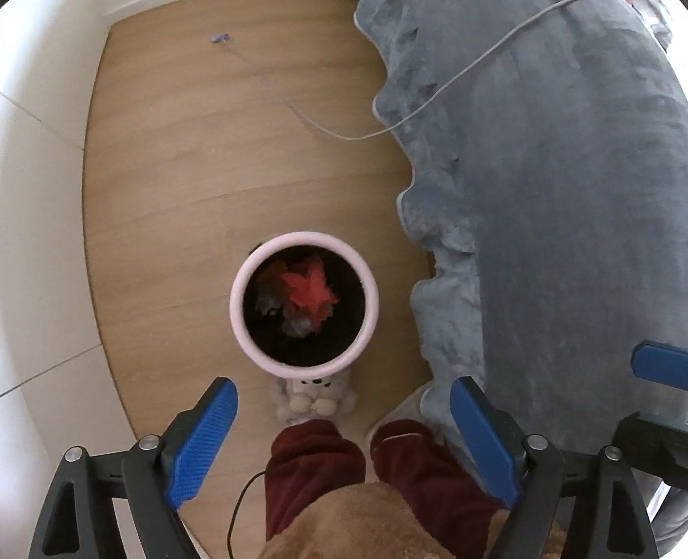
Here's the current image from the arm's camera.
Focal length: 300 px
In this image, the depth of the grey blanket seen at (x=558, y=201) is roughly 7.8 inches.
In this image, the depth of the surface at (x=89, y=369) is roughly 15.9 inches.
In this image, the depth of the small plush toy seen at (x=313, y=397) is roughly 20.4 inches.
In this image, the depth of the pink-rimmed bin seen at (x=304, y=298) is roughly 18.6 inches.
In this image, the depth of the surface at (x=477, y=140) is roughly 10.9 inches.
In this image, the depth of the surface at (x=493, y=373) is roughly 12.7 inches.
